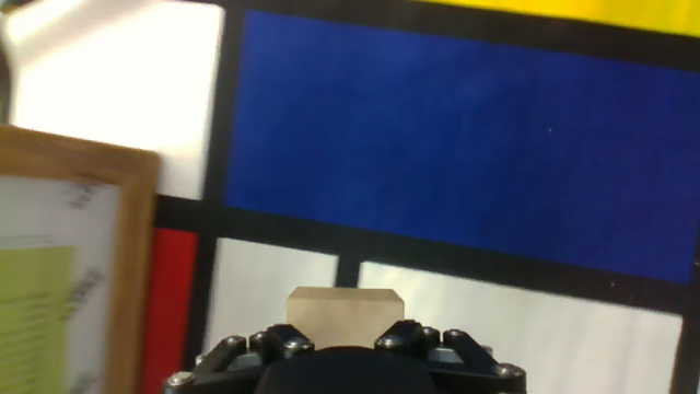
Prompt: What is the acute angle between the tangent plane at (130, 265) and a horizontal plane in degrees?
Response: 53 deg

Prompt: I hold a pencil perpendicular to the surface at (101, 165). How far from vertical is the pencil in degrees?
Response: 72 deg

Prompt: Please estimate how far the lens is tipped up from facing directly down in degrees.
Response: 5 deg

